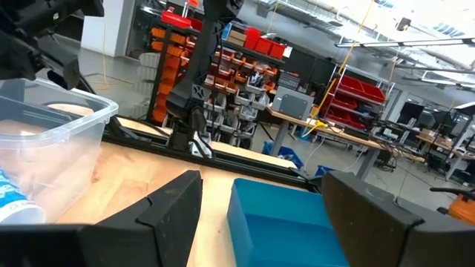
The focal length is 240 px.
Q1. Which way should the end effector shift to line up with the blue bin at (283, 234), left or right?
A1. Right.

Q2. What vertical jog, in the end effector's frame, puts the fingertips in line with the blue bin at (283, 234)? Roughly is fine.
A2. Down: 26 centimetres.

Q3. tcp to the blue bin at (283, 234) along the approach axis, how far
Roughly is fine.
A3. 24 centimetres.

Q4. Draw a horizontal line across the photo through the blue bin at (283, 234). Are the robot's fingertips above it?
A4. Yes.

